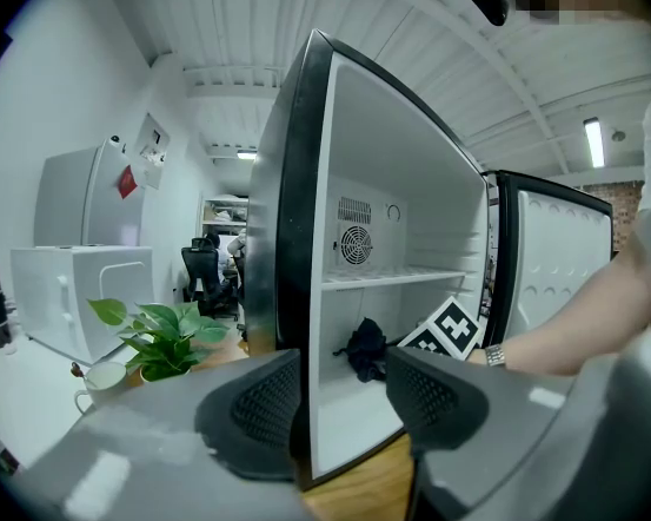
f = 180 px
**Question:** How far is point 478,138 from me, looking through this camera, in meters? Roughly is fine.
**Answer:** Estimated at 1.81m.

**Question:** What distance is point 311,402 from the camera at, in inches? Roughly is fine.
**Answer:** It's roughly 5in from the lens.

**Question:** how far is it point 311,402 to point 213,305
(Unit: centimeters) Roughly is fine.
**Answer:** Somewhere around 290cm.

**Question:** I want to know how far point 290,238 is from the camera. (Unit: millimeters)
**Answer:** 98mm, roughly.

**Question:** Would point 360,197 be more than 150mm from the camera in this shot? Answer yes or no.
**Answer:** yes

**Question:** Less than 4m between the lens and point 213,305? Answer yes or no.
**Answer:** yes

